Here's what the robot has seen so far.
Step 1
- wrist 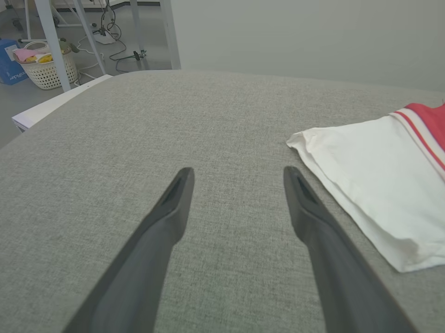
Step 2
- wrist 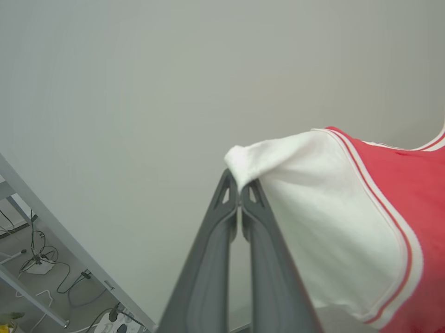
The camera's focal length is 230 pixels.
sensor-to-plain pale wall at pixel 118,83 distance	38 centimetres
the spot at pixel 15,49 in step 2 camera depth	34 centimetres
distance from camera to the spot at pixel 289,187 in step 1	10 centimetres
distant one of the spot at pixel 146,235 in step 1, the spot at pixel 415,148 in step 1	the spot at pixel 415,148 in step 1
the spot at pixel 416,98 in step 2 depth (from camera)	46 centimetres
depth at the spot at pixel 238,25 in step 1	50 centimetres
